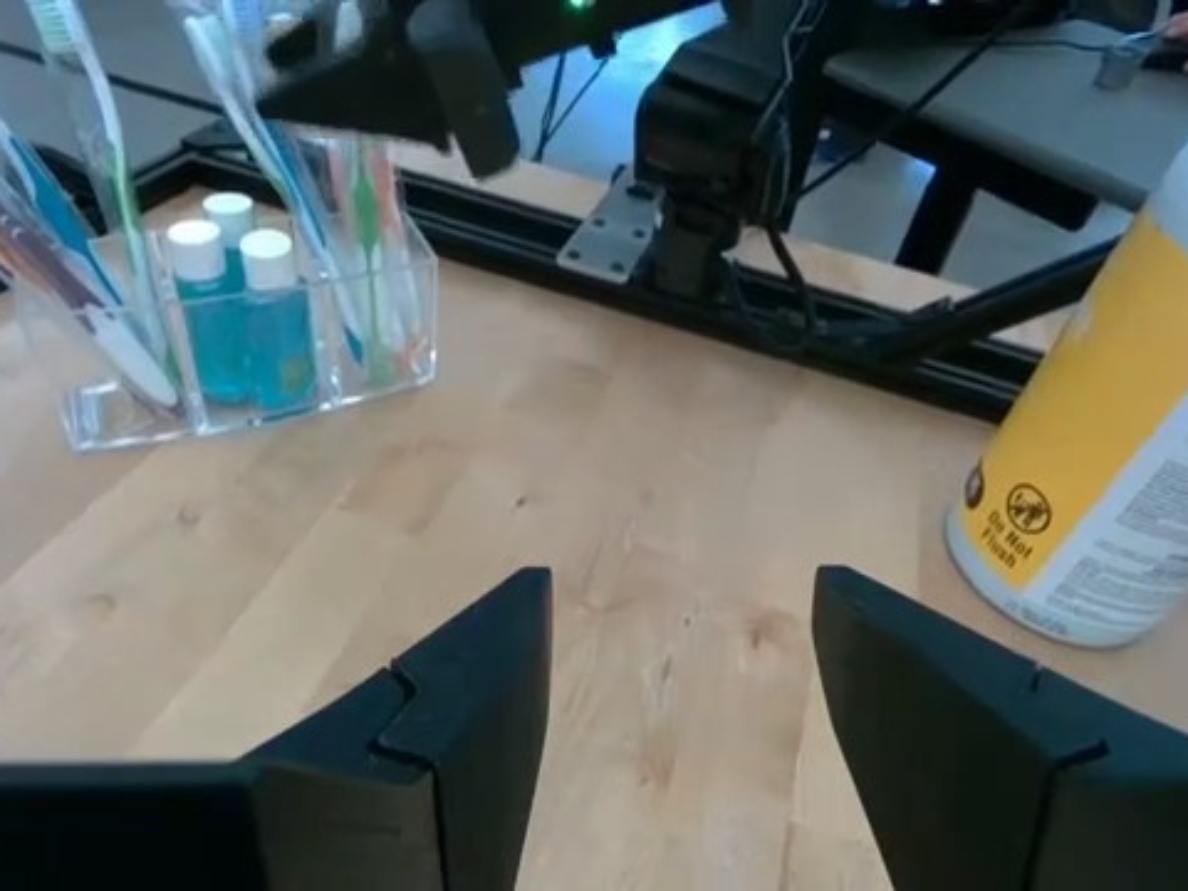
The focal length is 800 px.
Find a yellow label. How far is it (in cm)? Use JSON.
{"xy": [1162, 313], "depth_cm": 29.3}
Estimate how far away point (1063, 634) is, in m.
0.378
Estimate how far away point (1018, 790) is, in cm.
6.2
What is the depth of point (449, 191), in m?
0.585
